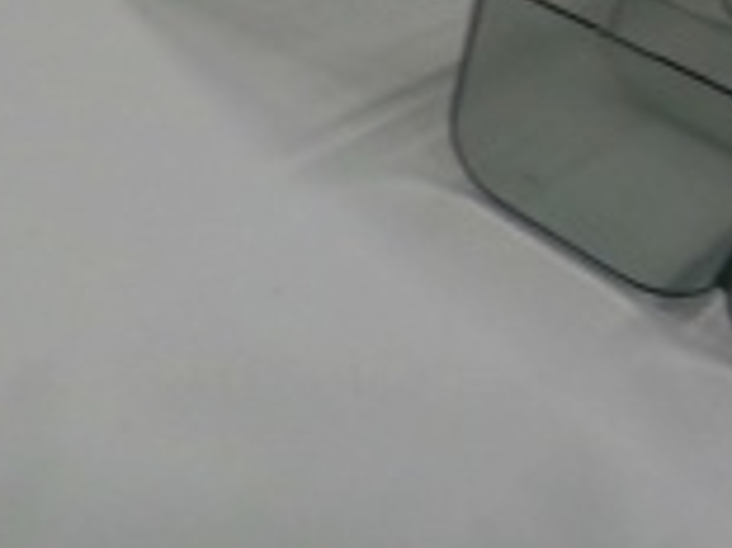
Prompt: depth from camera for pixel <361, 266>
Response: Around 19.1 centimetres.

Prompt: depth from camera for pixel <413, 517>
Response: Around 15.3 centimetres.

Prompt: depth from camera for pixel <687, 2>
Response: Around 28.0 centimetres.

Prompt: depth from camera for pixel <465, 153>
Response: Around 21.2 centimetres.

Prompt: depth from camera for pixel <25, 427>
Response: Around 15.3 centimetres.

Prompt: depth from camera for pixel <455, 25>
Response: Around 26.4 centimetres.

